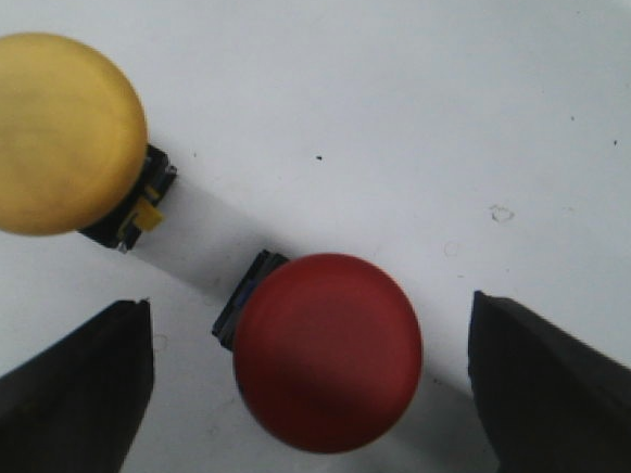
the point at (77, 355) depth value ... 3.4 in
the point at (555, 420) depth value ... 3.4 in
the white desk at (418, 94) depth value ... 7.7 in
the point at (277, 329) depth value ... 4.1 in
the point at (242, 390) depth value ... 4.1 in
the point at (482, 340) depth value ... 4.4 in
